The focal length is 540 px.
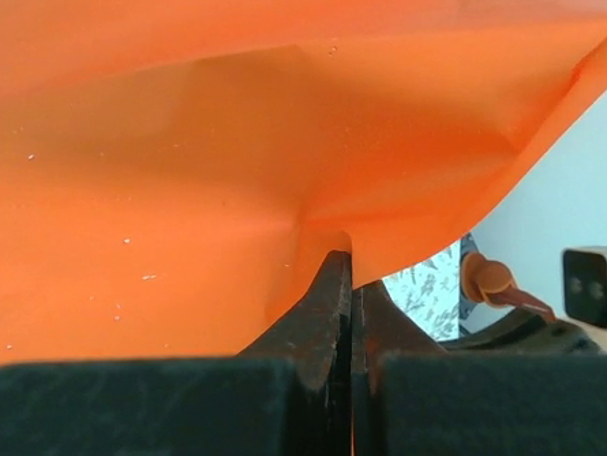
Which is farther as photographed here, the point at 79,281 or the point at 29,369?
the point at 79,281

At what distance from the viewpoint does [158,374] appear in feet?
0.11

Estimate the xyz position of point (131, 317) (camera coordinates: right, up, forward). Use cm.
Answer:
(-7.8, -4.0, 25.2)

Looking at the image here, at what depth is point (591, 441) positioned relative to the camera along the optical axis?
0.097 feet

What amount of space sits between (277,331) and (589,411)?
0.07m

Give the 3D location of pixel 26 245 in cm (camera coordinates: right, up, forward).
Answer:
(-11.9, -0.7, 24.0)

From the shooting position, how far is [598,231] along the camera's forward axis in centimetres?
55.0

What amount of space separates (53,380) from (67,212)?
0.22 m

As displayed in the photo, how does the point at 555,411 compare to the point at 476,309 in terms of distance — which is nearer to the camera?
the point at 555,411

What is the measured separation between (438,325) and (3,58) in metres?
0.49

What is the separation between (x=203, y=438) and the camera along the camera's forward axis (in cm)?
3.2

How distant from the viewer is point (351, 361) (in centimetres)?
8.3

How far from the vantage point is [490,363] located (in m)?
0.03

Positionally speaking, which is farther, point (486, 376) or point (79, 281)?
point (79, 281)

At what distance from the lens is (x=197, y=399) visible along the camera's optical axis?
0.03 metres

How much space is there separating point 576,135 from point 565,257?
0.30 m

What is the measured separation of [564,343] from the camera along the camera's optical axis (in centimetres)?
24.4

